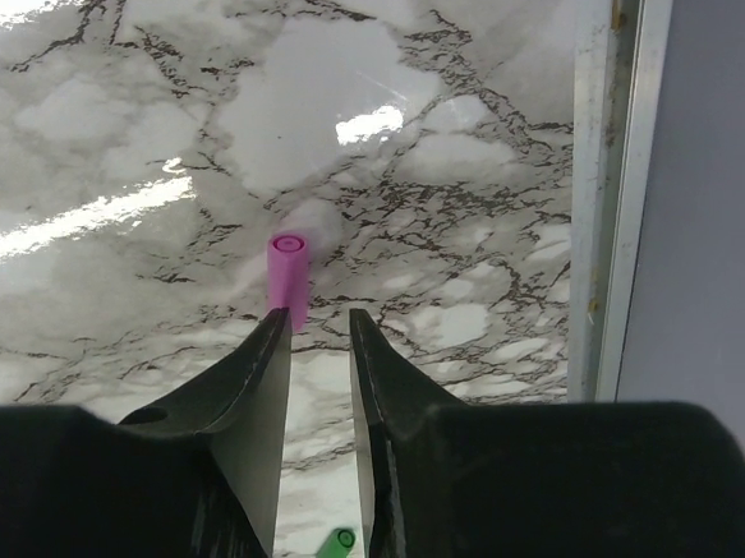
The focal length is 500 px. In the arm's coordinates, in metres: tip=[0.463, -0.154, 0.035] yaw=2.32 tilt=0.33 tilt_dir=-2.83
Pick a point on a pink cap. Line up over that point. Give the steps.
Pink cap: at (289, 261)
Spot straight below the gripper: (313, 289)
Error right in the picture ≈ -0.006 m
Error up in the picture ≈ 0.015 m
Picture right, in the arm's axes = (cos(yaw), sin(yaw)) = (cos(2.32), sin(2.32)) = (-0.681, 0.732)
Picture up, in the arm's axes = (-sin(yaw), cos(yaw)) = (-0.732, -0.681)
Move = error right × picture right + error up × picture up = -0.006 × (-0.681, 0.732) + 0.015 × (-0.732, -0.681) = (-0.007, -0.015) m
Goal = tip + move = (0.463, -0.154) + (-0.007, -0.015) = (0.456, -0.169) m
Length of the move = √((-0.007)² + (-0.015)²) = 0.017 m
Lined up already (within 0.02 m)? 0.017 < 0.02, so yes
